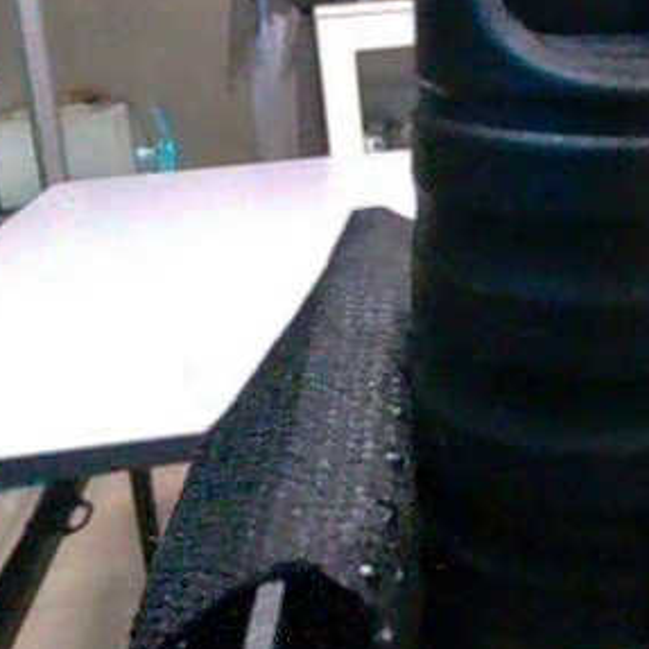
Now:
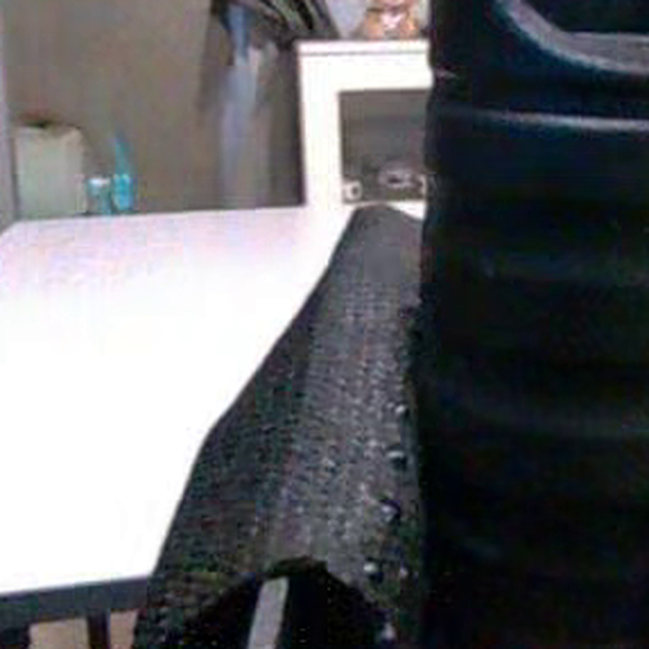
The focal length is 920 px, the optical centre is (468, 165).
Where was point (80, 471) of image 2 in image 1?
[94, 373]
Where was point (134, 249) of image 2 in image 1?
[157, 200]
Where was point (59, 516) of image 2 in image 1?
[76, 406]
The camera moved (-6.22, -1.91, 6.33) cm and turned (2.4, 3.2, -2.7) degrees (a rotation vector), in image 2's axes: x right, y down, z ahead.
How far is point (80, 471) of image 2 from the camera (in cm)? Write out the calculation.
Same point in image 1: (94, 373)
Lens distortion: small
Without the rotation = (94, 373) rotated by (-2.4, -3.2, 2.7) degrees = (18, 400)
Parallax in y = 400 - 471 = -71 px
Pixels from centre = 400 - 165 = 235 px
Depth = (focal length × move down - pixels from centre × move ahead) / parallax = (920 × (-1.91) - 235 × 6.33) / (-71) = (-1757.2 - 1487.55) / (-71) = -3244.75 / (-71) = 45.7 cm
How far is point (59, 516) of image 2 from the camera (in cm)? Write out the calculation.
Same point in image 1: (76, 406)
Lens distortion: small
Without the rotation = (76, 406) rotated by (-2.4, -3.2, 2.7) degrees = (-4, 434)
Parallax in y = 434 - 516 = -82 px
Pixels from centre = 434 - 165 = 269 px
Depth = (focal length × move down - pixels from centre × move ahead) / parallax = (920 × (-1.91) - 269 × 6.33) / (-82) = (-1757.2 - 1702.77) / (-82) = -3459.97 / (-82) = 42.2 cm
